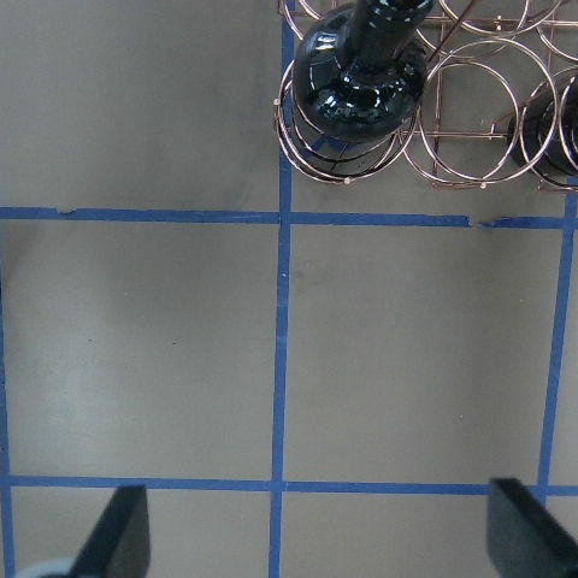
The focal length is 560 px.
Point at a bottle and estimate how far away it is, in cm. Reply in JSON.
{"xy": [359, 60], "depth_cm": 25.3}
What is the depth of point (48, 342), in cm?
47.9
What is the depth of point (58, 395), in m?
0.49
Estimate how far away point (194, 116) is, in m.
0.45
